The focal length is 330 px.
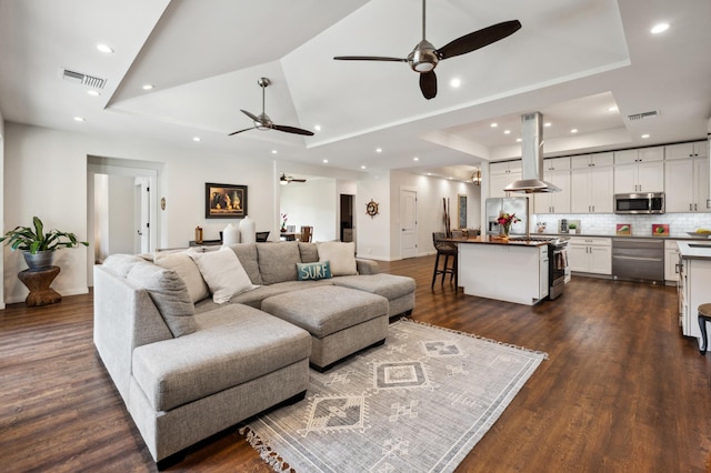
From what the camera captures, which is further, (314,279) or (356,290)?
(314,279)

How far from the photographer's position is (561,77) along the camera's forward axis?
133 inches

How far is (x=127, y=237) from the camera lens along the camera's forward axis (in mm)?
7910

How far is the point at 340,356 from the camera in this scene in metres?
2.66

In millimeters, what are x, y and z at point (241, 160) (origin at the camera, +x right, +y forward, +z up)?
(-2535, 7250, 1694)

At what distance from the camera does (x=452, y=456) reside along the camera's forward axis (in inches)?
66.6

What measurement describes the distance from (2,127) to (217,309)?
4499mm

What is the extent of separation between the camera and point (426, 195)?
10.8 m

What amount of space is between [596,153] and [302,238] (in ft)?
23.7

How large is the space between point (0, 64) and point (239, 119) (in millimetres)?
2795

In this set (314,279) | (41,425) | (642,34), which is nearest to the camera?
(41,425)

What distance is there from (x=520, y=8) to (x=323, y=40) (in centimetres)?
210

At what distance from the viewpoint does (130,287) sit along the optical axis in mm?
2012

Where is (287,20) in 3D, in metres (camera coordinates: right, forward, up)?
(-0.63, 3.02, 2.00)

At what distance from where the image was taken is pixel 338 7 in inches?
120

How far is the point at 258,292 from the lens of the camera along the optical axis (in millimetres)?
3229

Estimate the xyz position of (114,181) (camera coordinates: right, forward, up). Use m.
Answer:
(-5.71, 7.73, 1.31)

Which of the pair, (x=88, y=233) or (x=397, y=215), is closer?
(x=88, y=233)

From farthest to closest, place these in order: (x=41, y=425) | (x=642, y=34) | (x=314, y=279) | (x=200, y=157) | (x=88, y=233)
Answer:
1. (x=200, y=157)
2. (x=88, y=233)
3. (x=314, y=279)
4. (x=642, y=34)
5. (x=41, y=425)

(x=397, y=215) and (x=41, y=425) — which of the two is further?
(x=397, y=215)

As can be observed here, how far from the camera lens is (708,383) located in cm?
243

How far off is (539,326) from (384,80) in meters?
3.53

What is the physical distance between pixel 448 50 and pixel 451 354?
2544 millimetres
